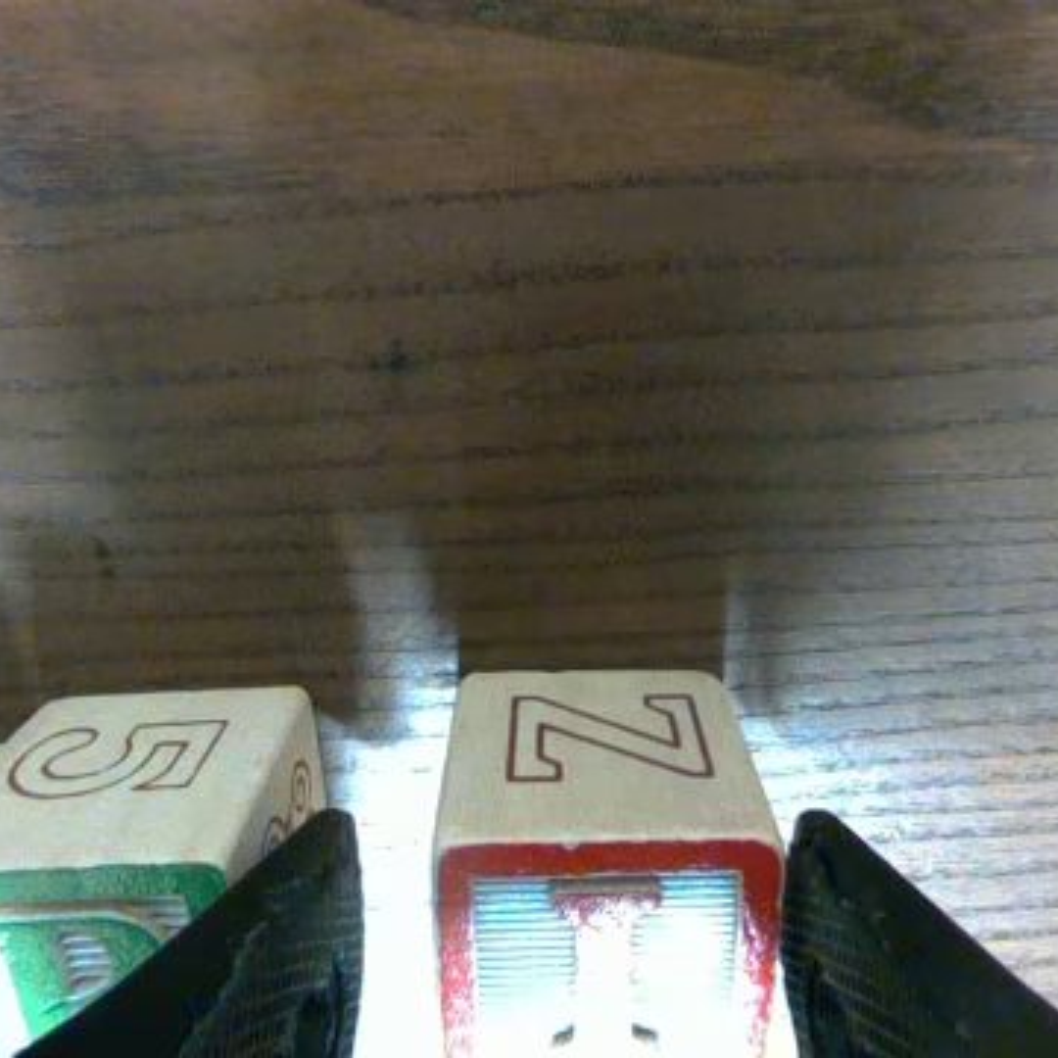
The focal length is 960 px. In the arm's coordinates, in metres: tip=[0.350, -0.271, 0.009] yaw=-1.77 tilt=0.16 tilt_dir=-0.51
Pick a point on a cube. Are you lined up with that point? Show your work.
Cube: at (609, 850)
Spot straight below the gripper: (552, 867)
Error right in the picture ≈ 0.005 m
Error up in the picture ≈ 0.009 m
Picture right, in the arm's axes = (cos(yaw), sin(yaw)) = (cos(-1.77), sin(-1.77)) = (-0.198, -0.980)
Picture up, in the arm's axes = (-sin(yaw), cos(yaw)) = (0.980, -0.198)
Move = error right · picture right + error up · picture up = 0.005 · (-0.198, -0.980) + 0.009 · (0.980, -0.198) = (0.008, -0.007) m
New position = tip + move = (0.350, -0.271) + (0.008, -0.007) = (0.358, -0.278) m
Length of the move = √(0.008² + (-0.007)²) = 0.011 m
Lined up (within 0.02 m)? 0.011 < 0.02, so yes
